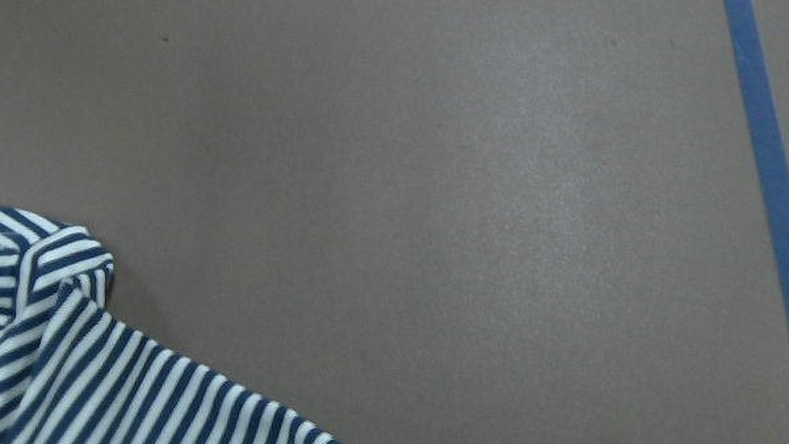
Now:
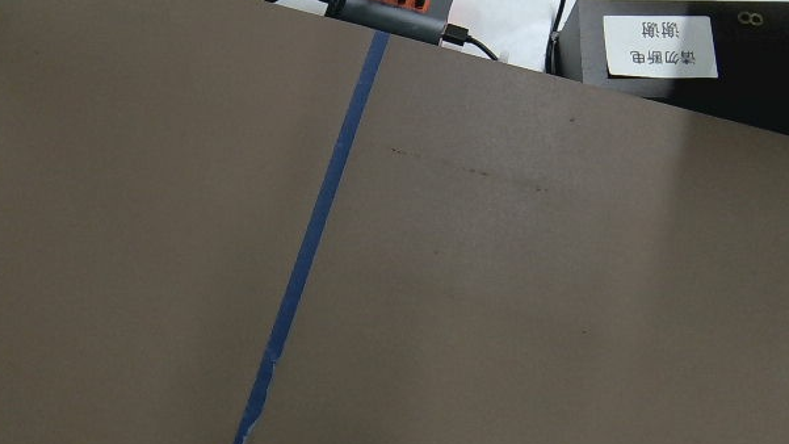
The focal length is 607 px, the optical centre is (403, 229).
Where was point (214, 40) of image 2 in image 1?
out of view
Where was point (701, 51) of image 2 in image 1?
out of view
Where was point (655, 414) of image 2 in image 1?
out of view
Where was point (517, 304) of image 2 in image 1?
out of view
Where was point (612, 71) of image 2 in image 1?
out of view
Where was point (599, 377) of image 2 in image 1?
out of view
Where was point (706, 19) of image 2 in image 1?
out of view
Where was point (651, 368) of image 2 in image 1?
out of view
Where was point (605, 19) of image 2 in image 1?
out of view
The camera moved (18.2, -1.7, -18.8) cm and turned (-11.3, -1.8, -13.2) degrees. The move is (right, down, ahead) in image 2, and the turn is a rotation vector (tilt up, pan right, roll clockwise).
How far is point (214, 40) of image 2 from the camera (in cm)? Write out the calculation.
Same point in image 1: out of view, so can't triangulate
Depth by eye: about 40.6 cm
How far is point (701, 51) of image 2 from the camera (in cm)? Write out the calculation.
Same point in image 1: out of view, so can't triangulate
Depth by eye: about 44.2 cm
